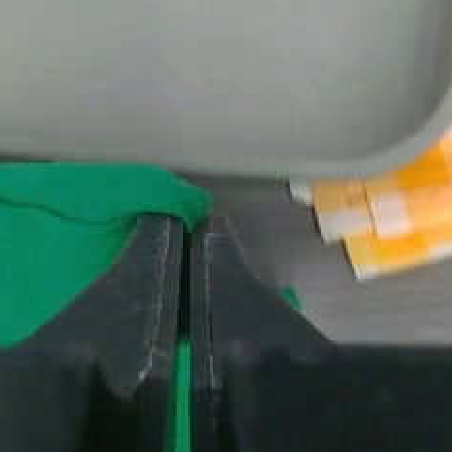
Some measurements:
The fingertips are 25 centimetres off the table.
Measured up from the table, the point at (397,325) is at 0 centimetres.
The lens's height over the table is 39 centimetres.
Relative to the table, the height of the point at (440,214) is 2 centimetres.
